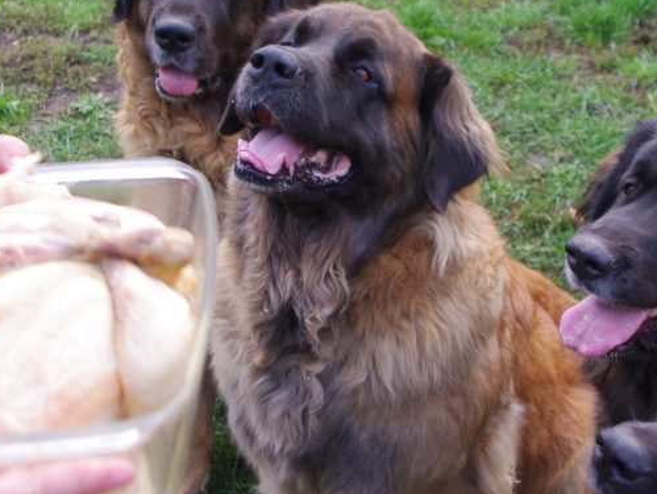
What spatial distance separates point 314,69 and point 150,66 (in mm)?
1333

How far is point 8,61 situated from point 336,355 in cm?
408

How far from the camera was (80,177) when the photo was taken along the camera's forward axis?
1840 mm

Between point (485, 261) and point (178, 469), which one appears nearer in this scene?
point (178, 469)

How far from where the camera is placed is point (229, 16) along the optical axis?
4202 mm

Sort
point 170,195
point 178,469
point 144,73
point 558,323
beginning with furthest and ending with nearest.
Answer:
point 144,73 > point 558,323 > point 170,195 > point 178,469

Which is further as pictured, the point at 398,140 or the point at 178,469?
the point at 398,140

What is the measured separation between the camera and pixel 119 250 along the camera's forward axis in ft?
4.90

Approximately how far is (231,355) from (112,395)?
1.86m

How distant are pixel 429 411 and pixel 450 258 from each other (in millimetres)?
435

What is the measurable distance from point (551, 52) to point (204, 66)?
115 inches

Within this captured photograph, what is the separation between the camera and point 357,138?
3.05 metres

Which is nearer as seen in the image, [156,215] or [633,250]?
[156,215]

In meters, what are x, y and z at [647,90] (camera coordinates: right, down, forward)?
(1.74, -0.86, 5.86)

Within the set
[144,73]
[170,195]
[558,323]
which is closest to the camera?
[170,195]

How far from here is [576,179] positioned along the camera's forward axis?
17.0 feet

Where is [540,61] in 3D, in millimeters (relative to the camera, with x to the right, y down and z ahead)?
(1214, -1061, 6155)

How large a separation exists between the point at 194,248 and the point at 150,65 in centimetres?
274

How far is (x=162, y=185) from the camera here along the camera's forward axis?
1.83 meters

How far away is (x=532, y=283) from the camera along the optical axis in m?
3.64

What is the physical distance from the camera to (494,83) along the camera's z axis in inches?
237

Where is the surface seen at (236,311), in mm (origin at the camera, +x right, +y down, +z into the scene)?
(-271, 192, 3208)

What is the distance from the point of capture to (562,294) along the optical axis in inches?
150
